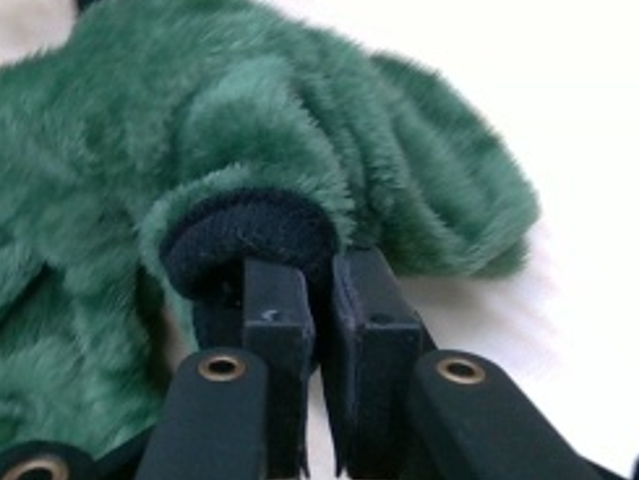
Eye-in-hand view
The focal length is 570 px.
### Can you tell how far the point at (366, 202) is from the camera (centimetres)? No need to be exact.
That's 11cm.

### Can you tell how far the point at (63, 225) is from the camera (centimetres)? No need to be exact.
That's 11cm.

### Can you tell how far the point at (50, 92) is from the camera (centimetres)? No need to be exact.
That's 10cm.

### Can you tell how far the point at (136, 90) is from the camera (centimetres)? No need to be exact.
That's 10cm.

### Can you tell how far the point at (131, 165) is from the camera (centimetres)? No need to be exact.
That's 10cm.

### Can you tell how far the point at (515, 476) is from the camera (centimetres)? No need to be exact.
That's 5cm.

